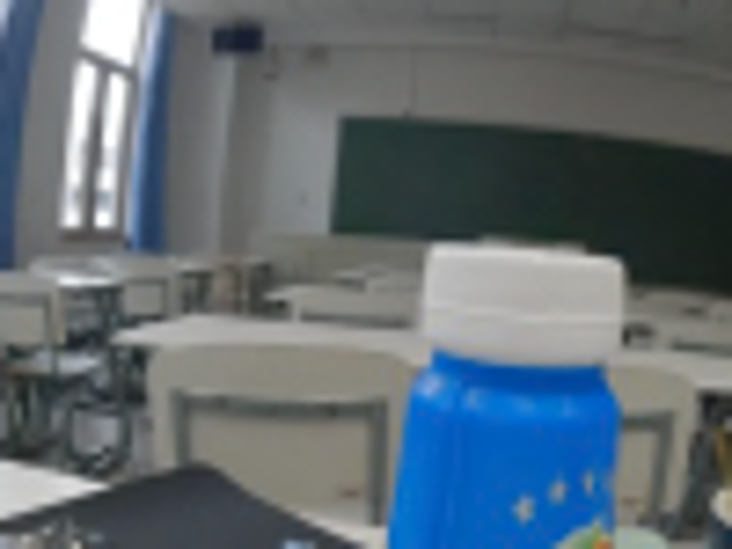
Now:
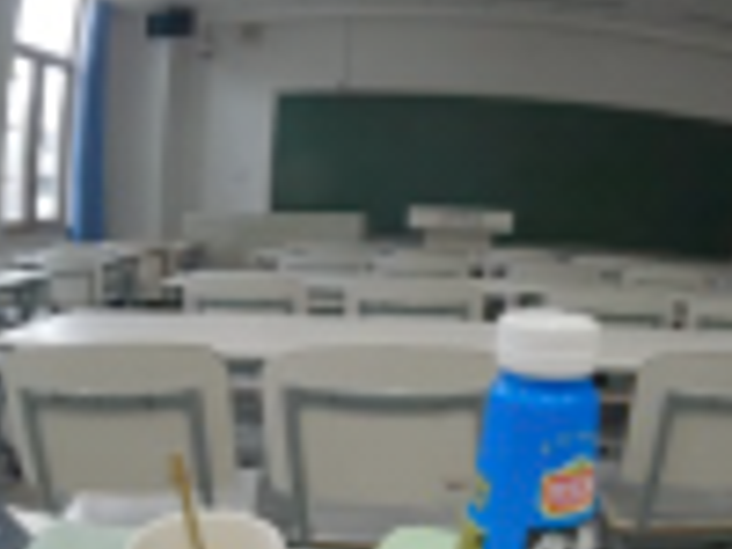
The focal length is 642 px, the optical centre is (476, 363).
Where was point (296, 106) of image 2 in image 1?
[360, 130]
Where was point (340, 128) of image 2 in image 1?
[405, 155]
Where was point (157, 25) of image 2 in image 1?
[223, 40]
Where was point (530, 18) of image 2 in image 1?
[595, 54]
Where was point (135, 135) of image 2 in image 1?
[197, 150]
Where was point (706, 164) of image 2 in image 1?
out of view
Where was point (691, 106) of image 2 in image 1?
out of view
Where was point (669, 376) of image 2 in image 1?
out of view
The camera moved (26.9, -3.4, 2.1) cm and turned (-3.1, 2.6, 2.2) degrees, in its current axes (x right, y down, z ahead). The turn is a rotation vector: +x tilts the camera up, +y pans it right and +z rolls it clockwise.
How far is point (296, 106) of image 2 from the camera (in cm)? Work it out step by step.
Match in image 1: (360, 130)
Lens distortion: too large to triangulate
Depth ≈ 569.6 cm
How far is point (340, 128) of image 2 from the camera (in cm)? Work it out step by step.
Match in image 1: (405, 155)
Lens distortion: too large to triangulate
Depth ≈ 576.6 cm
